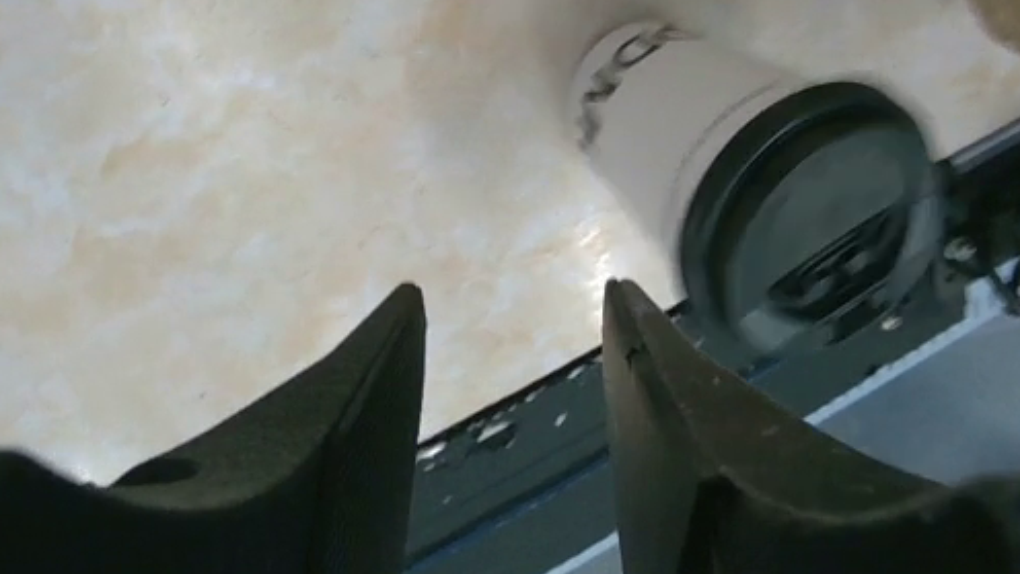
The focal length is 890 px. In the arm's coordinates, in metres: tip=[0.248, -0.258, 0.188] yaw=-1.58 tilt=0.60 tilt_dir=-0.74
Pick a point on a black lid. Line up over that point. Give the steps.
Black lid: pixel (811, 227)
Spot straight below the gripper: (297, 41)
Gap right in the image ~ 0.118 m
Gap up in the image ~ -0.038 m
Image right, in the arm's axes = (cos(yaw), sin(yaw)) = (cos(-1.58), sin(-1.58)) = (-0.009, -1.000)
Image up, in the arm's axes = (-sin(yaw), cos(yaw)) = (1.000, -0.009)
Move = gap right * image right + gap up * image up = 0.118 * (-0.009, -1.000) + (-0.038) * (1.000, -0.009) = (-0.039, -0.118) m
New position = tip + move = (0.248, -0.258) + (-0.039, -0.118) = (0.209, -0.376) m
Distance to move = sqrt((-0.039)**2 + (-0.118)**2) = 0.124 m
Already lined up (within 0.02 m)? 0.124 >= 0.02, so no
